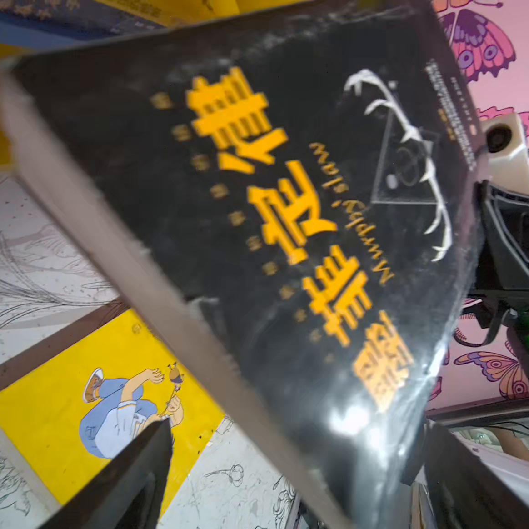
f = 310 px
The TCP reaches the book seen at column 251, row 160 after a tool-frame translation of 9 millimetres left, 77 millimetres up and 11 millimetres forward.
